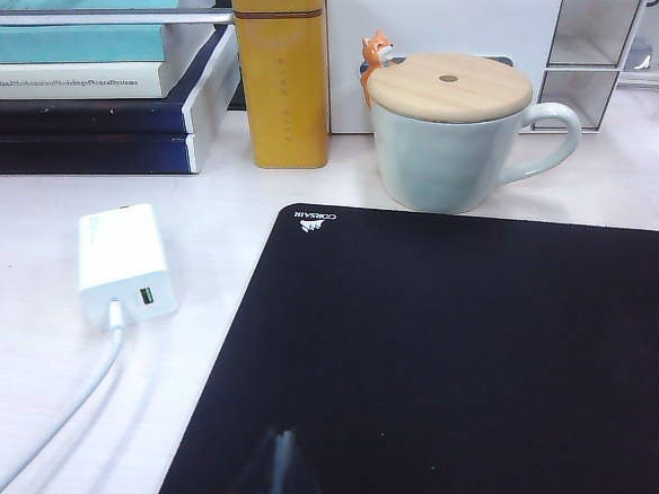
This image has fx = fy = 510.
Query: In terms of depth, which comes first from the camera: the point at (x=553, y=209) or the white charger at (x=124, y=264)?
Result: the white charger at (x=124, y=264)
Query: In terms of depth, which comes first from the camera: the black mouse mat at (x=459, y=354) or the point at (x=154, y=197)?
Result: the black mouse mat at (x=459, y=354)
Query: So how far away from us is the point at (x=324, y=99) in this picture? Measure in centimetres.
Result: 37.8 cm
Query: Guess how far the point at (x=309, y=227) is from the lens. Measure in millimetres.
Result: 340 mm
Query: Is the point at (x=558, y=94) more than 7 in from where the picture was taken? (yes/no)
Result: yes
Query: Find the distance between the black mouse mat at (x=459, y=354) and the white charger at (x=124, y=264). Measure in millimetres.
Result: 182 mm
